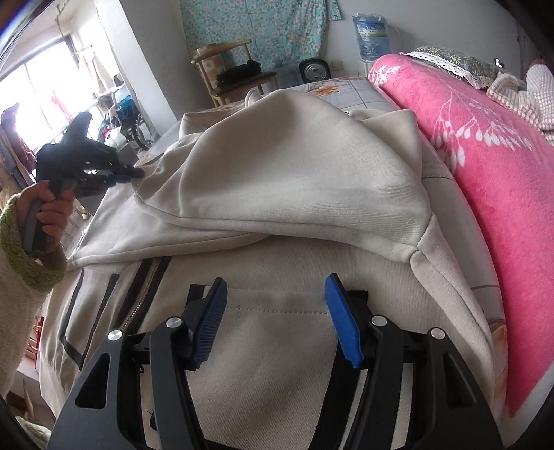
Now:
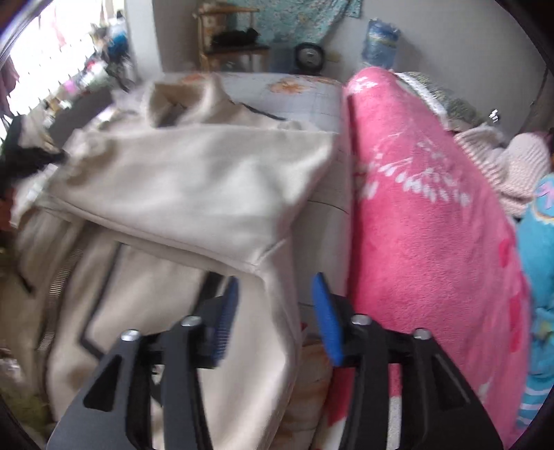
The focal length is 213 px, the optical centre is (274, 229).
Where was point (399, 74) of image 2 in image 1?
[410, 54]
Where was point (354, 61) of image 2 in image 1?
[355, 63]
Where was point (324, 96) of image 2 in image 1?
[361, 89]
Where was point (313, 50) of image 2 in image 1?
[315, 64]
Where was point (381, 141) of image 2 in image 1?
[440, 111]
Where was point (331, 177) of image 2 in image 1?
[423, 150]
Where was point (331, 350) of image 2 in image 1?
on the gripper
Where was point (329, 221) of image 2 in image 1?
[449, 192]
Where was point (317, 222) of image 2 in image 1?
[440, 195]
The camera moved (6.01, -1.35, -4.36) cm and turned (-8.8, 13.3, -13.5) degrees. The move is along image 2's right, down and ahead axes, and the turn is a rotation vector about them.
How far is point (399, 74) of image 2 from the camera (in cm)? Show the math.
In image 1: (410, 54)
Lens distortion: too large to triangulate
Estimated depth: about 44.0 cm
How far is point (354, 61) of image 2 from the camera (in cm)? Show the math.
In image 1: (355, 63)
Lens distortion: too large to triangulate
Estimated depth: about 127.6 cm
